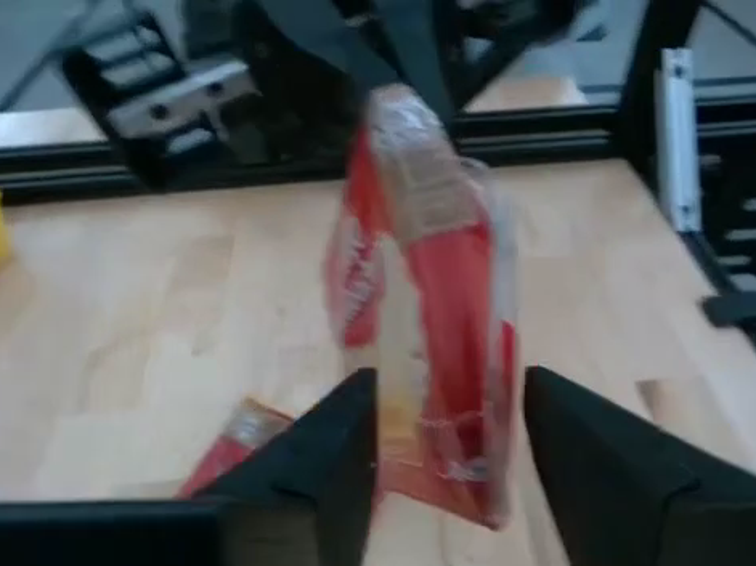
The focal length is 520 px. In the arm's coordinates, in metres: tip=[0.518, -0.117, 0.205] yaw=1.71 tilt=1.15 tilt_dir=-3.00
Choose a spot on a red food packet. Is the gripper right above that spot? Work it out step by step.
Red food packet: at (429, 305)
Going straight down, the gripper lands at: (448, 385)
Offset right in the image ≈ -0.004 m
Offset up in the image ≈ 0.014 m
Image right, in the arm's axes = (cos(yaw), sin(yaw)) = (cos(1.71), sin(1.71)) = (-0.139, 0.990)
Image up, in the arm's axes = (-sin(yaw), cos(yaw)) = (-0.990, -0.139)
Move = offset right · image right + offset up · image up = -0.004 · (-0.139, 0.990) + 0.014 · (-0.990, -0.139) = (-0.013, -0.006) m
New position = tip + move = (0.518, -0.117) + (-0.013, -0.006) = (0.505, -0.123) m
Length of the move = √((-0.013)² + (-0.006)²) = 0.014 m
Lined up (within 0.02 m)? 0.014 < 0.02, so yes
